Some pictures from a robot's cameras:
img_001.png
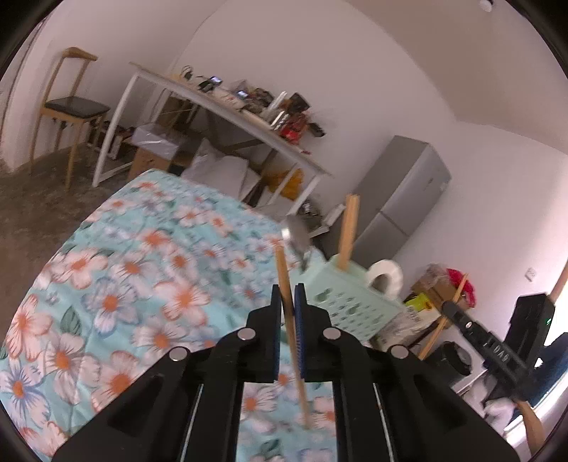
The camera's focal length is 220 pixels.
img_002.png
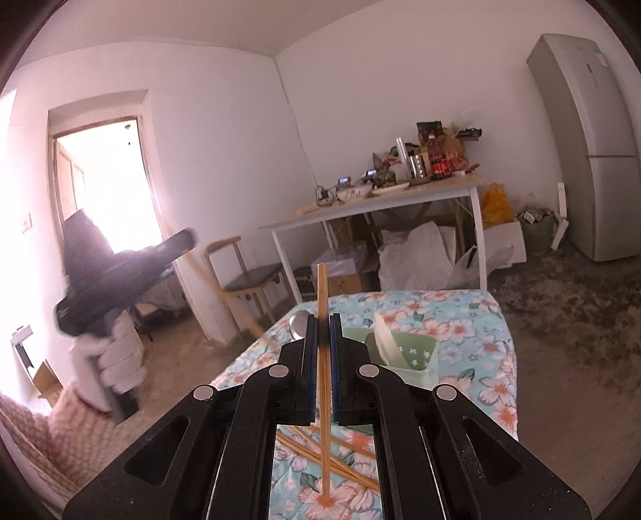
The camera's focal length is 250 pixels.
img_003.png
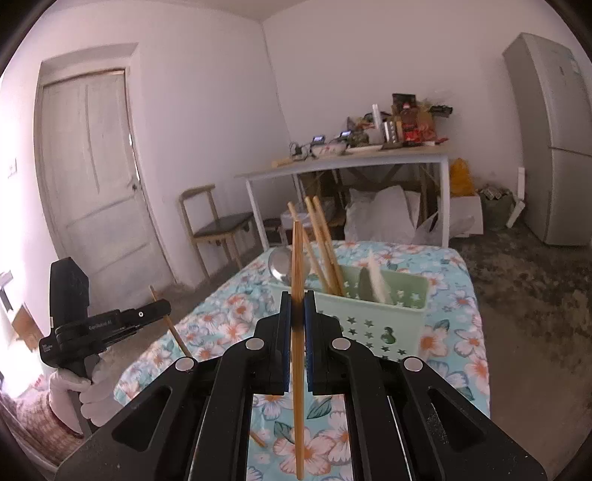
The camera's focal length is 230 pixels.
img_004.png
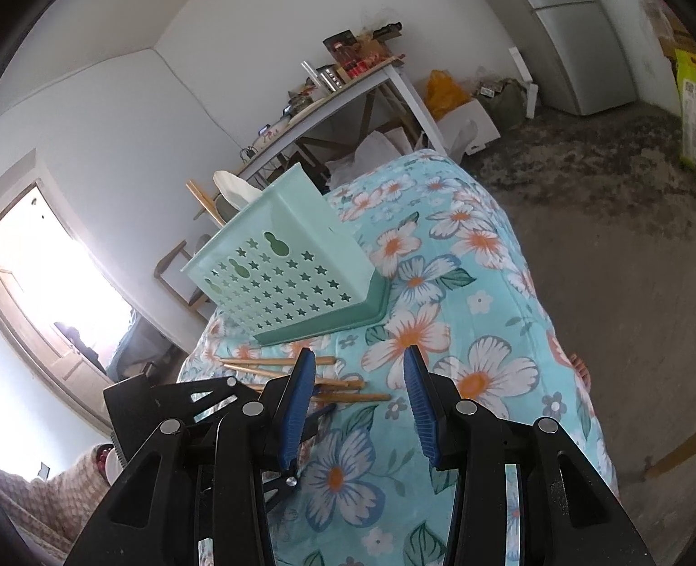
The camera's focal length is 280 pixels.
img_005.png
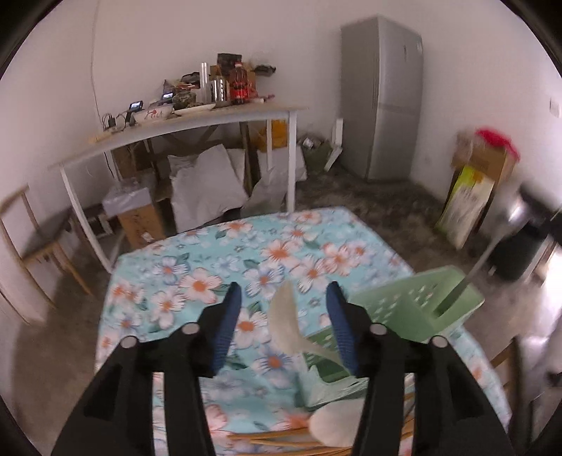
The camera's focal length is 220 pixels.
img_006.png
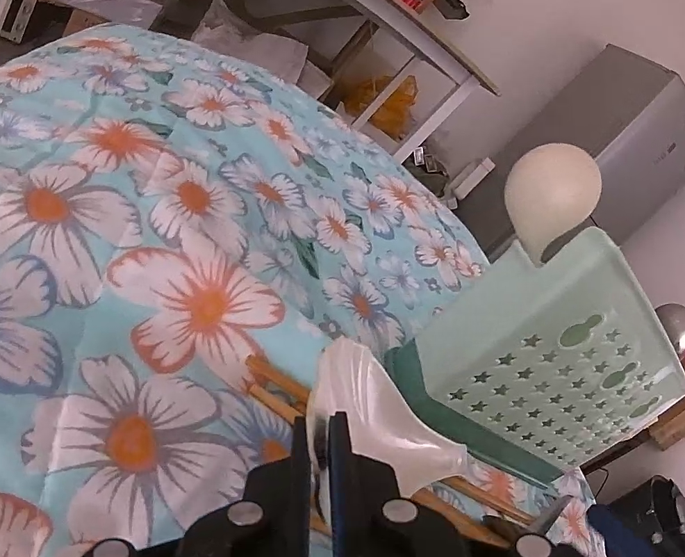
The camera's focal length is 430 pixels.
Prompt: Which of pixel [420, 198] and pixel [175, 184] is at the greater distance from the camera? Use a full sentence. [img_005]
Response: As for pixel [420, 198] and pixel [175, 184], the farther away is pixel [420, 198].

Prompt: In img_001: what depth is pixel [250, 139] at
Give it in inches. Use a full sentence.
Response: The estimated depth of pixel [250, 139] from the camera is 69.7 in.

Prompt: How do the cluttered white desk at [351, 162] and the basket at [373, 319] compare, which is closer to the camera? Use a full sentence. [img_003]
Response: The cluttered white desk at [351, 162] and the basket at [373, 319] differ in depth, and the closer of them is the basket.

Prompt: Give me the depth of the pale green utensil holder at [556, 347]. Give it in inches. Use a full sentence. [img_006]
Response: The pale green utensil holder at [556, 347] appears at a camera distance of 7.6 in.

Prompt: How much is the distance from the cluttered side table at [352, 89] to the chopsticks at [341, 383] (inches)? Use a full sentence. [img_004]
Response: The estimated distance from the chopsticks at [341, 383] to the cluttered side table at [352, 89] is 36.2 in.

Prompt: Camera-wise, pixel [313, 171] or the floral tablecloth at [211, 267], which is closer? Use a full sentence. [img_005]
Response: Between pixel [313, 171] and the floral tablecloth at [211, 267], the one that comes first in depth is the floral tablecloth at [211, 267].

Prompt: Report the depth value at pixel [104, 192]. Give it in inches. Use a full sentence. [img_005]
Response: In camera coordinates, pixel [104, 192] has a depth of 58.2 in.

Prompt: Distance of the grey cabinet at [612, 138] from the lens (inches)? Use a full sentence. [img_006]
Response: The distance between the lens and the grey cabinet at [612, 138] is 63.2 in.

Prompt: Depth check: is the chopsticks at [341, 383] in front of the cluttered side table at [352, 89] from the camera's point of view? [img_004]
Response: Yes.

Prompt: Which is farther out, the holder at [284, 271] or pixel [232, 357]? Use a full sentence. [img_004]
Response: Of the holder at [284, 271] and pixel [232, 357], the more distant from the viewpoint is pixel [232, 357].

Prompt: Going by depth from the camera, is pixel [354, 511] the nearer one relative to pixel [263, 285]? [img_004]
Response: Yes.

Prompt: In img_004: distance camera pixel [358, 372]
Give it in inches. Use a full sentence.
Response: The distance from the camera to pixel [358, 372] is 7.7 in.

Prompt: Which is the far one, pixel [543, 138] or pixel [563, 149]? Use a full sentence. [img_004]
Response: In terms of distance to the camera, between pixel [543, 138] and pixel [563, 149] the larger belongs to pixel [543, 138].

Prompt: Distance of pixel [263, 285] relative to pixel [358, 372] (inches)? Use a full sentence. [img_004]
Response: The straight-line distance between pixel [358, 372] and pixel [263, 285] is 4.5 in.

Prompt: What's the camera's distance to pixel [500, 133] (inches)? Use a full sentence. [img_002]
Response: The estimated depth of pixel [500, 133] from the camera is 54.5 in.

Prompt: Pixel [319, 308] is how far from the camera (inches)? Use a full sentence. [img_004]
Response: Looking through the camera, pixel [319, 308] is about 9.5 in away.

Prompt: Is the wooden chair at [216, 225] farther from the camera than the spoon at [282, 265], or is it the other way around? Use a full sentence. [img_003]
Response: For the wooden chair at [216, 225] versus the spoon at [282, 265], the deeper object is the wooden chair.

